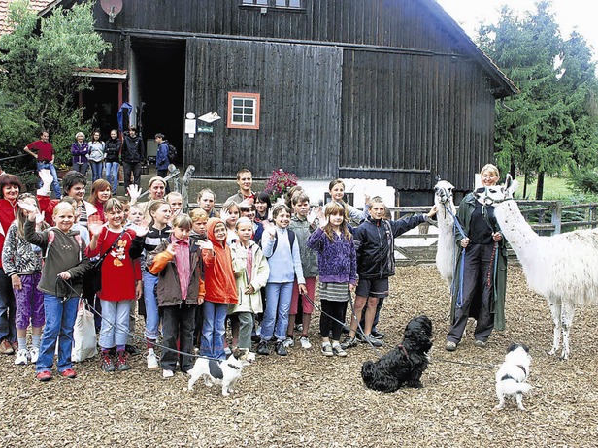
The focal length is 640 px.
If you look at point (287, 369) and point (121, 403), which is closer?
point (121, 403)

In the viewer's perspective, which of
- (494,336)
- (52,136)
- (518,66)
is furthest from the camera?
(518,66)

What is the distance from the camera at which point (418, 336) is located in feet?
19.2

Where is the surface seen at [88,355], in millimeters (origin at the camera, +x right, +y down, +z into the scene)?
(-2151, 1346, 6587)

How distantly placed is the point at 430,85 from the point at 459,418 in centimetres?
1506

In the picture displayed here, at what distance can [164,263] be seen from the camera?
5.87m

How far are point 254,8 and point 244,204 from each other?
38.7 ft

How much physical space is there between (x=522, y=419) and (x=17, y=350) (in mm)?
4972

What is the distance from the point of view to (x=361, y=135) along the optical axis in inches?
733

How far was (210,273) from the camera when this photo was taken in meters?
6.33

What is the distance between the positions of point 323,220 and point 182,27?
12.1 meters

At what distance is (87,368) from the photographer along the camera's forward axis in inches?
248

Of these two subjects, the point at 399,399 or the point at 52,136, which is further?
the point at 52,136

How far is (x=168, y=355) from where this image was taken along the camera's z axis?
6162 mm

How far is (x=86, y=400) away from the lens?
5.47 m

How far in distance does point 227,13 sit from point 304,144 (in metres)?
4.15

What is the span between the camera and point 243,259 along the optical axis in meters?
6.74

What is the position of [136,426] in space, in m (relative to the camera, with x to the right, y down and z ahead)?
(-1.25, 1.56, 4.94)

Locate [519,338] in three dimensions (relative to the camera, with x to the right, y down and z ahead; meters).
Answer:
(2.71, 1.41, 7.86)

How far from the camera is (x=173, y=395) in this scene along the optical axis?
5.61 metres

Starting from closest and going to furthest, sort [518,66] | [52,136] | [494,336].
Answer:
[494,336] < [52,136] < [518,66]

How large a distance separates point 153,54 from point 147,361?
56.8ft

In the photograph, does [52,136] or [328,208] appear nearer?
[328,208]
